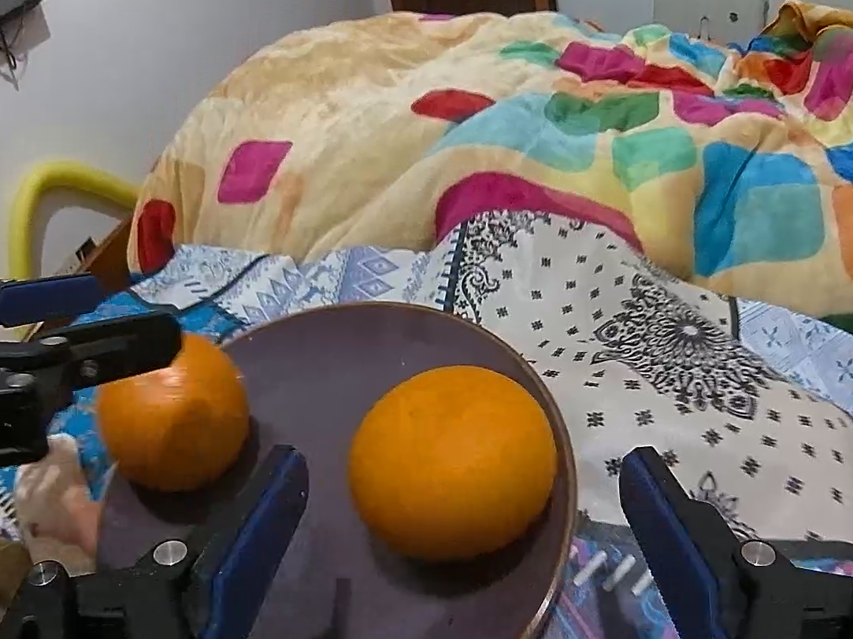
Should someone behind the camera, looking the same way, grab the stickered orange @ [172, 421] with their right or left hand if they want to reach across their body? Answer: Right.
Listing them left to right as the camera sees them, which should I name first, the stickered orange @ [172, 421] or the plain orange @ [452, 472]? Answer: The stickered orange.
